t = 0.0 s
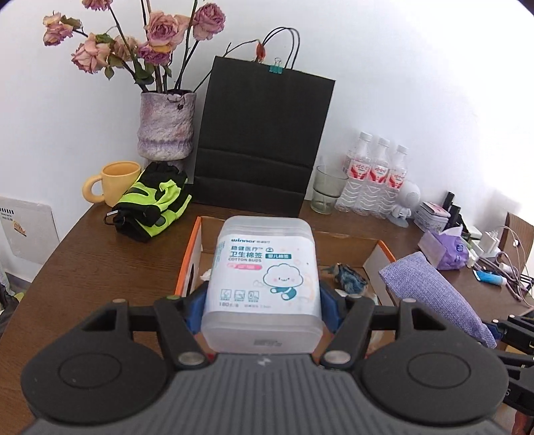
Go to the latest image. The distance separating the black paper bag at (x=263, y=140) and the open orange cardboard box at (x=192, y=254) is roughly 30cm.
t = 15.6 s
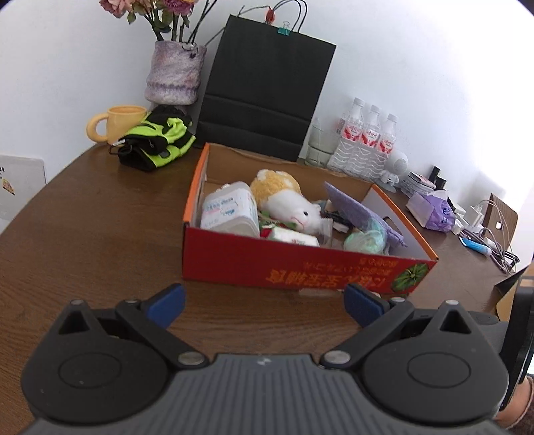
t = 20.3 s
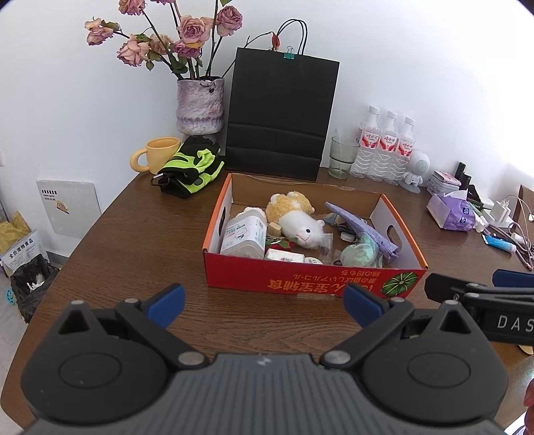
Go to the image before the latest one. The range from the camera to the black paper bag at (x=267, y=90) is 51cm.
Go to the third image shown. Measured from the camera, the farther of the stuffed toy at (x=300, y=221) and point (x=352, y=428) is the stuffed toy at (x=300, y=221).
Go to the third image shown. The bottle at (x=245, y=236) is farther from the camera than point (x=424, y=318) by 27cm.
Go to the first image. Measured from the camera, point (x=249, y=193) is 55cm away.
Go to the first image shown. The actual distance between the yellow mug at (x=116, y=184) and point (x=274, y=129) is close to 35cm.
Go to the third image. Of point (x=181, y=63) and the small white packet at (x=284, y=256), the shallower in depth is the small white packet at (x=284, y=256).
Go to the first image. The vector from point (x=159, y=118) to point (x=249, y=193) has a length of 25cm.
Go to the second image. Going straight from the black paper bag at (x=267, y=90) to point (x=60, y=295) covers 53cm.
